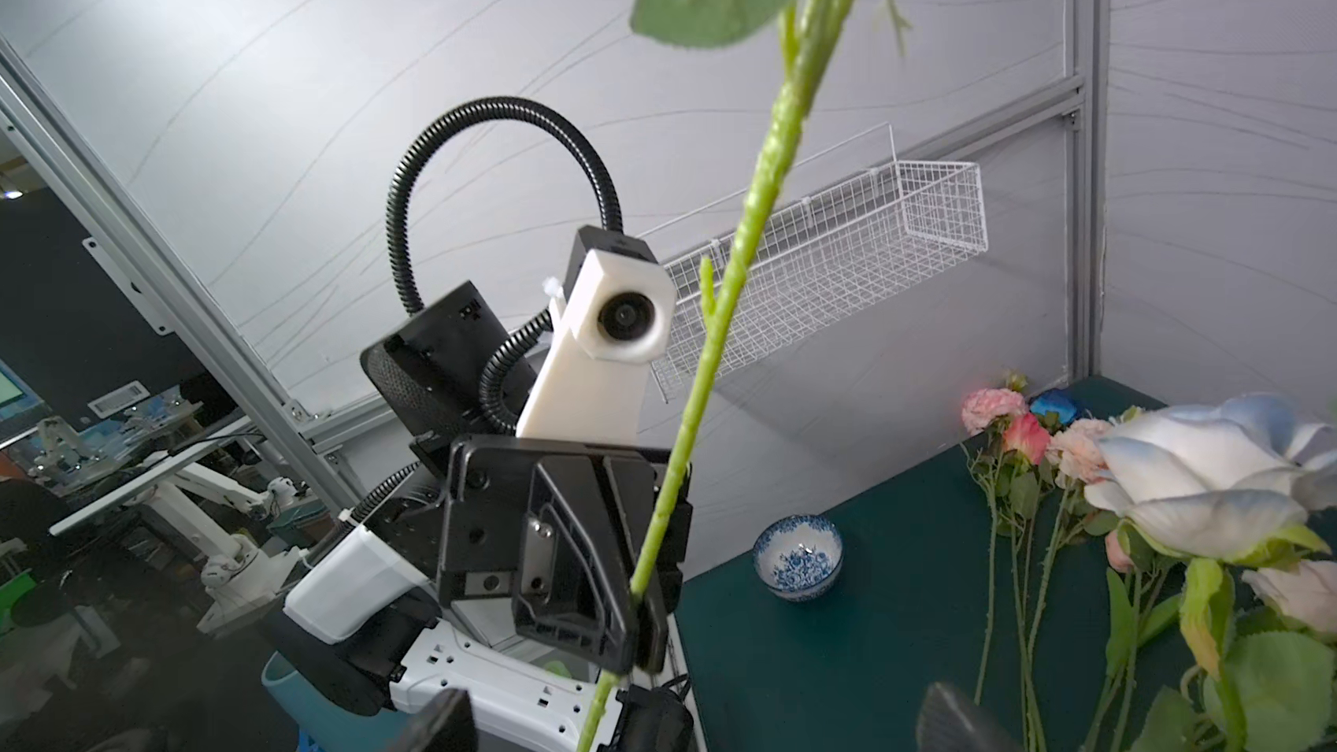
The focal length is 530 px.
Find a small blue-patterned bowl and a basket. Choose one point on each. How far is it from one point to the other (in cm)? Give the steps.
Small blue-patterned bowl: at (799, 549), depth ≈ 73.4 cm
Basket: at (868, 237), depth ≈ 66.7 cm
Offset across the image ≈ 38.7 cm
Depth offset = 73.4 − 66.7 = 6.7 cm
Straight-line distance = √(offset across the image² + depth offset²) = √(38.7² + 6.7²) = 39.3 cm
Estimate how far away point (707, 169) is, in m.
0.62
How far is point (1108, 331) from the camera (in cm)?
81.3
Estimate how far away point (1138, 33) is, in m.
0.62
